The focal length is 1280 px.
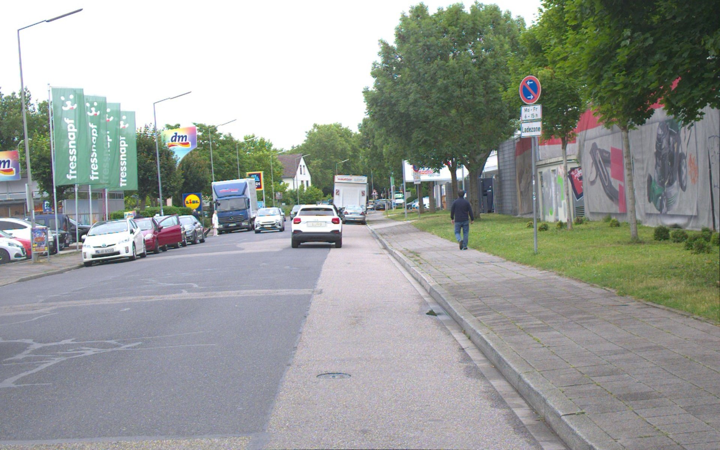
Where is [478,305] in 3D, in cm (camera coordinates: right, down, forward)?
(162, 113, 1720)

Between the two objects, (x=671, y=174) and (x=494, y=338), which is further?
(x=671, y=174)

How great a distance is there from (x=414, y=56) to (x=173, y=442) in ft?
171

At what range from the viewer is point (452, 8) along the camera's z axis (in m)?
60.8

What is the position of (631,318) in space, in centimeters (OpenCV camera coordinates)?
(294, 105, 1381)

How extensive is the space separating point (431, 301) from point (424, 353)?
6.95m

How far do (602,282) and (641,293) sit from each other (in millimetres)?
2355

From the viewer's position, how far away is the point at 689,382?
9.34 metres

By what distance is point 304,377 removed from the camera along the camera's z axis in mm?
11234

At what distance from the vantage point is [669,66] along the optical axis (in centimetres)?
1618

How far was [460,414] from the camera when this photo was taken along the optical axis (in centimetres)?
939

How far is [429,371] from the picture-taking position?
11.7 m

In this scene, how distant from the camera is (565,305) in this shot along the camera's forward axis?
1601 cm

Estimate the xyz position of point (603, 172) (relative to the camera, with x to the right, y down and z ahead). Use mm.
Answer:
(8712, -1684, 45591)

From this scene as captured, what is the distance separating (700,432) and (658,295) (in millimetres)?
8521

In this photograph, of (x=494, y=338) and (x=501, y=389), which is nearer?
(x=501, y=389)

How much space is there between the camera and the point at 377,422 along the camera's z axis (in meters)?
8.87

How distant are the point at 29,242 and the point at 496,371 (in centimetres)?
3801

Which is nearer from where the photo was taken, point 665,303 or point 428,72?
point 665,303

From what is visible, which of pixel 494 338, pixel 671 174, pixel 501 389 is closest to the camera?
pixel 501 389

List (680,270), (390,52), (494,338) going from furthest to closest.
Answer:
(390,52) > (680,270) > (494,338)

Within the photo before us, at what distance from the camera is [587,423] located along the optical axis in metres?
8.11

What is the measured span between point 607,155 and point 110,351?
32843 millimetres
